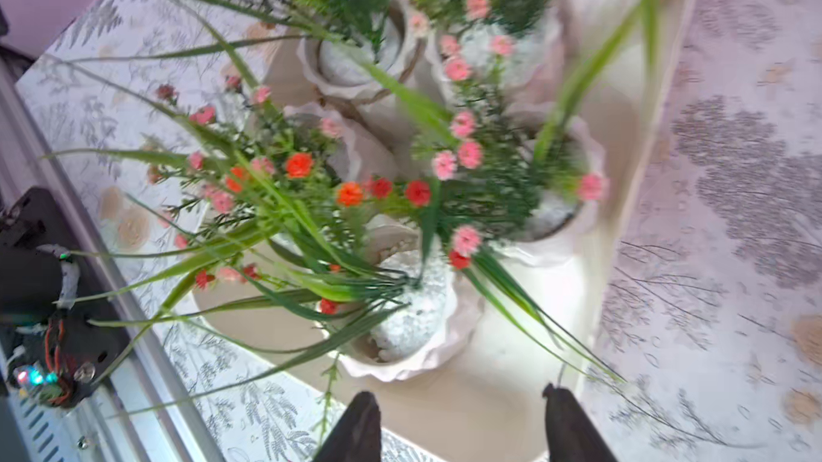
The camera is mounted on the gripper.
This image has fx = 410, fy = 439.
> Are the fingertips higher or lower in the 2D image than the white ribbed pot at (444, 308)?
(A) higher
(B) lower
(B) lower
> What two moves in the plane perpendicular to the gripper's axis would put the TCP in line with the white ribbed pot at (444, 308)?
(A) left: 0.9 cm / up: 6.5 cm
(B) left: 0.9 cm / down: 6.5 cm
(B) left: 0.9 cm / down: 6.5 cm
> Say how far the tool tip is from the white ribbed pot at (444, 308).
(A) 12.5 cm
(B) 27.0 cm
(A) 12.5 cm
